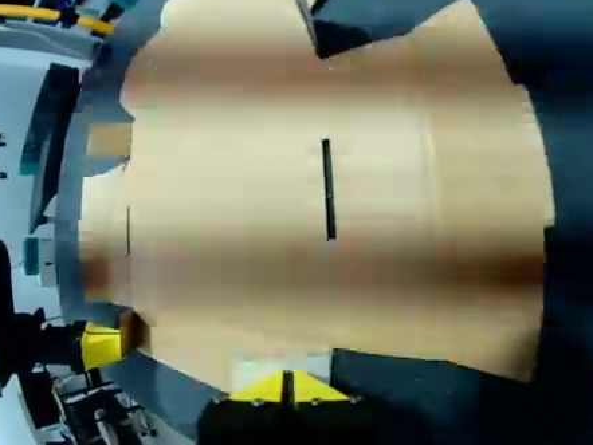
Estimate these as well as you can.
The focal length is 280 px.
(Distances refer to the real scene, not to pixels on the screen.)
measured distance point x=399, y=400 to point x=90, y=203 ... 31.2 centimeters
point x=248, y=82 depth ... 15.5 centimeters
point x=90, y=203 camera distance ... 23.8 centimeters
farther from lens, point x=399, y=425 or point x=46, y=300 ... point x=46, y=300
